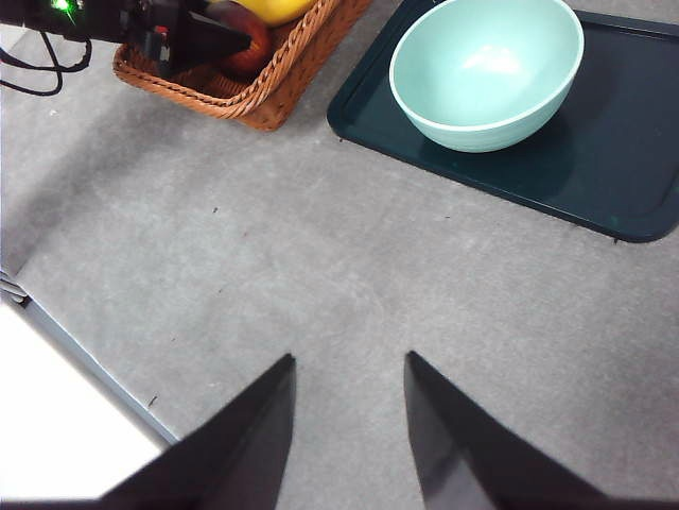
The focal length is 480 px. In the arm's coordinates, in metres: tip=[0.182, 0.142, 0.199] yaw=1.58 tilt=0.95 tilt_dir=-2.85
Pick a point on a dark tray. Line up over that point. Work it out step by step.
Dark tray: at (599, 169)
Where the gripper would land: (464, 456)
Error right in the image ≈ 0.108 m
Error up in the image ≈ 0.166 m
Image right, in the arm's axes = (cos(yaw), sin(yaw)) = (cos(1.58), sin(1.58)) = (-0.009, 1.000)
Image up, in the arm's axes = (-sin(yaw), cos(yaw)) = (-1.000, -0.009)
Move = error right × image right + error up × image up = 0.108 × (-0.009, 1.000) + 0.166 × (-1.000, -0.009) = (-0.167, 0.107) m
New position = tip + move = (0.182, 0.142) + (-0.167, 0.107) = (0.015, 0.249) m
Distance to move = √((-0.167)² + 0.107²) = 0.198 m
Lined up before moving (within 0.02 m)? 0.198 ≥ 0.02, so no
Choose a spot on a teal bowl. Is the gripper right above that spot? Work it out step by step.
Teal bowl: at (482, 71)
Where the gripper would land: (464, 456)
Error right in the image ≈ 0.048 m
Error up in the image ≈ 0.265 m
Image right, in the arm's axes = (cos(yaw), sin(yaw)) = (cos(1.58), sin(1.58)) = (-0.009, 1.000)
Image up, in the arm's axes = (-sin(yaw), cos(yaw)) = (-1.000, -0.009)
Move = error right × image right + error up × image up = 0.048 × (-0.009, 1.000) + 0.265 × (-1.000, -0.009) = (-0.265, 0.046) m
New position = tip + move = (0.182, 0.142) + (-0.265, 0.046) = (-0.083, 0.188) m
Distance to move = √((-0.265)² + 0.046²) = 0.269 m
Lined up (within 0.02 m)? 0.269 ≥ 0.02, so no
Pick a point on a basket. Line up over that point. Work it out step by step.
Basket: at (262, 103)
Where the gripper would land: (464, 456)
Error right in the image ≈ -0.120 m
Error up in the image ≈ 0.260 m
Image right, in the arm's axes = (cos(yaw), sin(yaw)) = (cos(1.58), sin(1.58)) = (-0.009, 1.000)
Image up, in the arm's axes = (-sin(yaw), cos(yaw)) = (-1.000, -0.009)
Move = error right × image right + error up × image up = -0.120 × (-0.009, 1.000) + 0.260 × (-1.000, -0.009) = (-0.259, -0.122) m
New position = tip + move = (0.182, 0.142) + (-0.259, -0.122) = (-0.077, 0.020) m
Distance to move = √((-0.259)² + (-0.122)²) = 0.286 m
Lined up before moving (within 0.02 m)? 0.286 ≥ 0.02, so no
